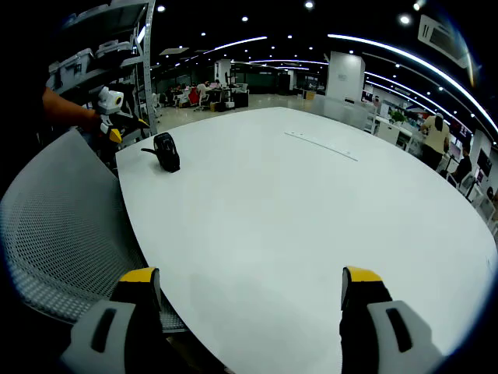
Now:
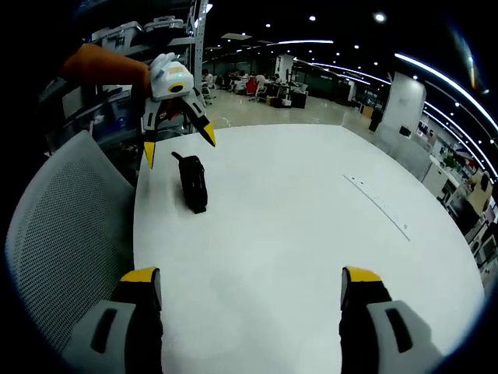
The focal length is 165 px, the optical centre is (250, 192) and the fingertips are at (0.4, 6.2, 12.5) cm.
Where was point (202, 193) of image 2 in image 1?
[175, 157]
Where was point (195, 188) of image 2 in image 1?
[169, 151]
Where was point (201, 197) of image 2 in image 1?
[174, 160]
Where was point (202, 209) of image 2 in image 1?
[176, 168]
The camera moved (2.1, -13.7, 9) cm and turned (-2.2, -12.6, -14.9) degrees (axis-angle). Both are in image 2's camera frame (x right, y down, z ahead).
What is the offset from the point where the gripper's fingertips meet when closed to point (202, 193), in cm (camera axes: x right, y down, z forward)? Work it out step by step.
In image 1: (175, 157)
Lens distortion: too large to triangulate
Depth ≈ 30.0 cm
Right of the camera ≈ -9.0 cm
Down from the camera ≈ 0.1 cm
From the fingertips = (right, down, depth) - fingertips = (-9.0, 0.1, 30.0) - (0.4, 6.2, 12.5) = (-9.4, -6.1, 17.5) cm
Would the fingertips close on that exact spot? no
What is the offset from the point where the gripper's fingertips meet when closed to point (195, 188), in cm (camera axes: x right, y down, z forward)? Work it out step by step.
In image 1: (169, 151)
Lens distortion: too large to triangulate
Depth ≈ 29.2 cm
Right of the camera ≈ -10.2 cm
Down from the camera ≈ -0.7 cm
From the fingertips = (right, down, depth) - fingertips = (-10.2, -0.7, 29.2) - (0.4, 6.2, 12.5) = (-10.6, -6.9, 16.7) cm
Would the fingertips close on that exact spot? no
